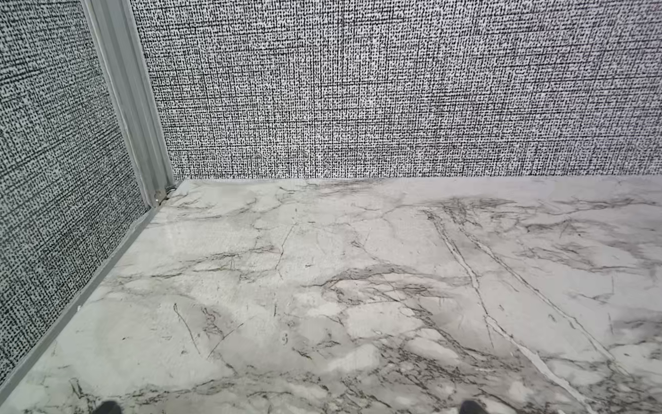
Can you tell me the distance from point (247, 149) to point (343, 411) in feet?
1.26

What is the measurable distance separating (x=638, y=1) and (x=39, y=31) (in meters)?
0.65

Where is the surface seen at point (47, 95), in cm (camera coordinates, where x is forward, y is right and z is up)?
(32.7, -30.1, 11.1)

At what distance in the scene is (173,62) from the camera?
0.45 meters

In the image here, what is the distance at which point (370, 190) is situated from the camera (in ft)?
1.49

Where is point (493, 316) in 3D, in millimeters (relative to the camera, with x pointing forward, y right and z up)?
(282, 124, -81)

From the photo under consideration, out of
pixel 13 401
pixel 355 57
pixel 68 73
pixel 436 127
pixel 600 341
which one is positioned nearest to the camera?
pixel 13 401

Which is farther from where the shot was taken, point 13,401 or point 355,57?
point 355,57

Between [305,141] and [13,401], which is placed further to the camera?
[305,141]

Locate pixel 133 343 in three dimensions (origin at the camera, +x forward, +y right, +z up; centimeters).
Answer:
(24.5, -15.7, -10.2)

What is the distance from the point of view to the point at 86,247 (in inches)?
14.76

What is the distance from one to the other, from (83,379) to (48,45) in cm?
32.2

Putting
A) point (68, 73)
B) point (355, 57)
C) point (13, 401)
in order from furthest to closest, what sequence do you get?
point (355, 57), point (68, 73), point (13, 401)

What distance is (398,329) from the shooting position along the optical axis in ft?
0.88

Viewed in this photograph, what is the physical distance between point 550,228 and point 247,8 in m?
0.42

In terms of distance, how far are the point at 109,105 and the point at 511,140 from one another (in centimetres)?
54.8

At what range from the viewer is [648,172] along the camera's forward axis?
1.711 feet

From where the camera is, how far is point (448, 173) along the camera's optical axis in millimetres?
525

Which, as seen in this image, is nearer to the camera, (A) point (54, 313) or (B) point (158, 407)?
(B) point (158, 407)

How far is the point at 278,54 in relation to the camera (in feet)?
1.49

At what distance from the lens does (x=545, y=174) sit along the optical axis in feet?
1.72

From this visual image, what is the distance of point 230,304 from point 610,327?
290mm

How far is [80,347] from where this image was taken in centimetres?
23.9
